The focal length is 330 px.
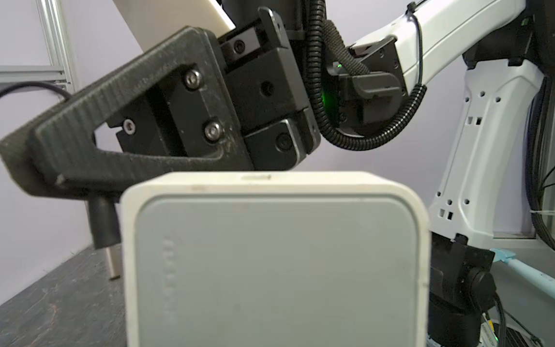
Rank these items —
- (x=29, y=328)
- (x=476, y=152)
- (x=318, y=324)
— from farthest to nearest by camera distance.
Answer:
(x=29, y=328) → (x=476, y=152) → (x=318, y=324)

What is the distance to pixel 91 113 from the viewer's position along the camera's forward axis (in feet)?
0.316

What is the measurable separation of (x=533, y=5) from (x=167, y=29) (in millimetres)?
370

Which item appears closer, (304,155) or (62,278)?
(304,155)

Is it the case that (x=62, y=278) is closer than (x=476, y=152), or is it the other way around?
(x=476, y=152)

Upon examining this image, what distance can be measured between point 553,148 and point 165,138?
0.717m

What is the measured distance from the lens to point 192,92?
0.132 m

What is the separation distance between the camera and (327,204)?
0.233 ft

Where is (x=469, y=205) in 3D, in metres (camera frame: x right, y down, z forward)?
(0.212, 0.033, 0.369)

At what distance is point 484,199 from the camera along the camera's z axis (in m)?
0.369

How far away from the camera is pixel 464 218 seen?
36.7 centimetres

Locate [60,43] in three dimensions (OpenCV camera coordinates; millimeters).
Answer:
(-504, -281, 743)

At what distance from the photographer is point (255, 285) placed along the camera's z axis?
0.235 feet

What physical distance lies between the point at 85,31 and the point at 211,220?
86.4cm

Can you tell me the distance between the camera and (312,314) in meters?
0.072

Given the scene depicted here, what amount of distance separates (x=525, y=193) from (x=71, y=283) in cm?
91.5

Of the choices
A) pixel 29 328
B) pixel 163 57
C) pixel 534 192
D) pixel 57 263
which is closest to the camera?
pixel 163 57

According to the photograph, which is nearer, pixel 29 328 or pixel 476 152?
pixel 476 152

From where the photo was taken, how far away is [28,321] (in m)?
0.540

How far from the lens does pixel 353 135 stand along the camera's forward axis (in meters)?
0.249

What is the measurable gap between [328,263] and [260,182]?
0.073 ft

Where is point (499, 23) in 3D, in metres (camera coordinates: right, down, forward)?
(0.225, -0.142, 0.338)

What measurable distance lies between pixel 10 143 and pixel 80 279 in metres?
0.688
